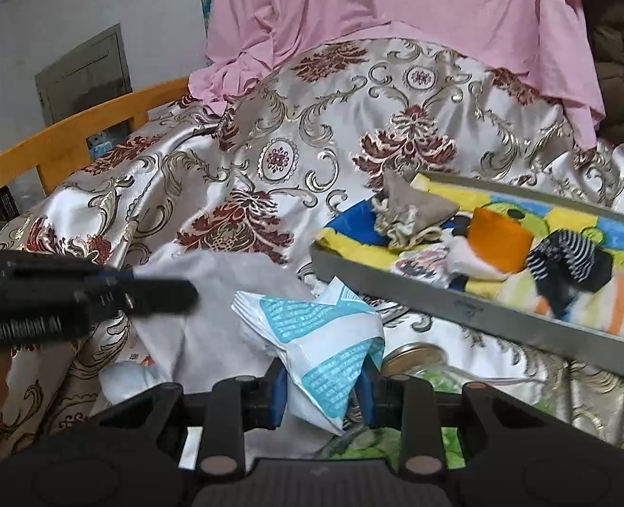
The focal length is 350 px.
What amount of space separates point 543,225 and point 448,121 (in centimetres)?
22.9

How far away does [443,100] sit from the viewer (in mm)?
509

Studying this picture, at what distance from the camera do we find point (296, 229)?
0.447m

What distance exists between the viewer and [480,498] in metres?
0.040

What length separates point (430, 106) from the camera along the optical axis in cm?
52.0

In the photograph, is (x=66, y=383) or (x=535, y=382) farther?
(x=66, y=383)

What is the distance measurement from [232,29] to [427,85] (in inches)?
30.68

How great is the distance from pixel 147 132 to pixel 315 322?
61.4 centimetres

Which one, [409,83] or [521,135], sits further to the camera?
[409,83]

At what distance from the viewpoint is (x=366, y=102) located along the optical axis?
0.550 m

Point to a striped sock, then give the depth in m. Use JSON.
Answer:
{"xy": [568, 263], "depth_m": 0.252}

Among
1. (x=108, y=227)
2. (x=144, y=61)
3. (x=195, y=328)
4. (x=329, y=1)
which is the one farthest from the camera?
(x=144, y=61)

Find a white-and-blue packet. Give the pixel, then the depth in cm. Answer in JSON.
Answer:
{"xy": [318, 343], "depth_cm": 13.2}

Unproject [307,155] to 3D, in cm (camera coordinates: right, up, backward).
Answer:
(-0.8, 15.5, -53.9)

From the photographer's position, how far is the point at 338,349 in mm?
130

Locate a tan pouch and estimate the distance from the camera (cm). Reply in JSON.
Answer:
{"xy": [412, 207], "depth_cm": 35.5}

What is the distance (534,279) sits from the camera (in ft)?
0.855

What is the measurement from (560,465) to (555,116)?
64.5 centimetres

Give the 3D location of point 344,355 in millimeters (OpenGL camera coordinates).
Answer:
(12, -38, -129)

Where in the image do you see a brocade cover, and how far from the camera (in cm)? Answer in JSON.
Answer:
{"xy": [299, 150], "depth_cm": 54.3}

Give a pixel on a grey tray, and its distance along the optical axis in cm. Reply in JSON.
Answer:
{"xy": [497, 320], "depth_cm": 24.0}

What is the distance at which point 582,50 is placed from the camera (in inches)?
17.10
